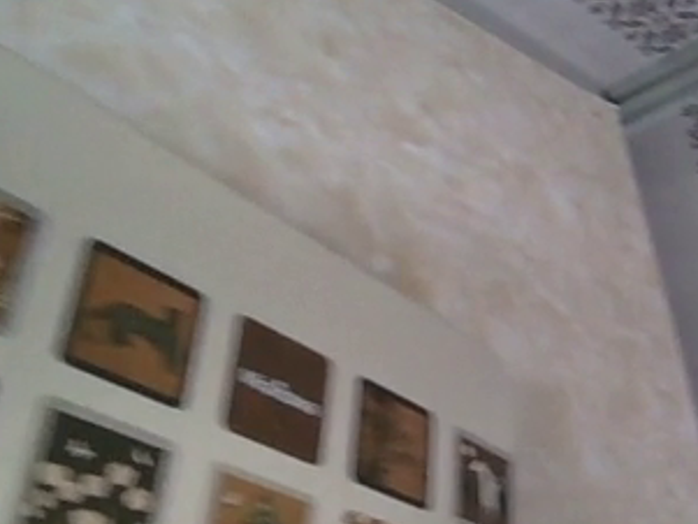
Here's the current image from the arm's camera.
I want to know how far the surface at (522, 323) is from the camera. [mm] Reply in plain English. From the lens, the surface at (522, 323) is about 570mm away.
For this image, determine the depth of the surface at (534, 346). [mm] Reply in plain English. From the lens, the surface at (534, 346) is about 569mm away.
Estimate how far from the lens the surface at (144, 96) is. [mm] Reply in plain English. The surface at (144, 96) sits 417mm from the camera.
Which is the far one, the surface at (536, 242) or the surface at (242, 202)? Reply in plain English. Looking at the surface at (536, 242) and the surface at (242, 202), the one further back is the surface at (536, 242).
Tell me the distance between the camera and the surface at (400, 365). [mm] Reply in plain English. The z-distance from the camera to the surface at (400, 365) is 334mm.
Please tell me the depth of the surface at (337, 84) as seen from the camera. [mm] Reply in plain English. The surface at (337, 84) lies at roughly 522mm from the camera.
